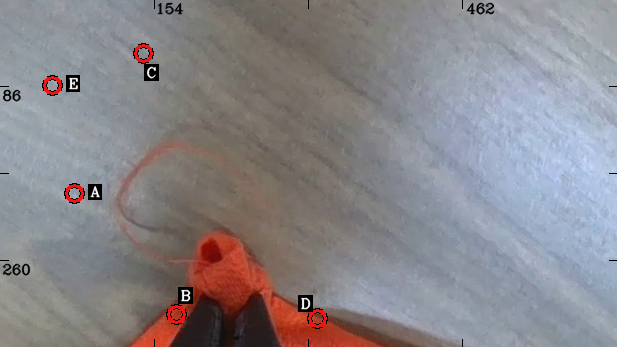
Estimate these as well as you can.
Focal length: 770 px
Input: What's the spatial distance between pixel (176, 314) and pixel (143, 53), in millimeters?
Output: They're about 53 mm apart.
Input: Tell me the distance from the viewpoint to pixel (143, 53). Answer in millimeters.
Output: It's about 139 mm away.
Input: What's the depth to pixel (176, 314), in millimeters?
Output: That's 155 mm.
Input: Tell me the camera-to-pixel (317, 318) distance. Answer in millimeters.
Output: Its depth is about 158 mm.
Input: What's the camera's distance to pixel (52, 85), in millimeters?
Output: About 140 mm.
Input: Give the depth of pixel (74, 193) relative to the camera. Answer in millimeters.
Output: I'd estimate 146 mm.
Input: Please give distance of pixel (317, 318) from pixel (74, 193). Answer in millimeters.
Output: Roughly 55 mm.
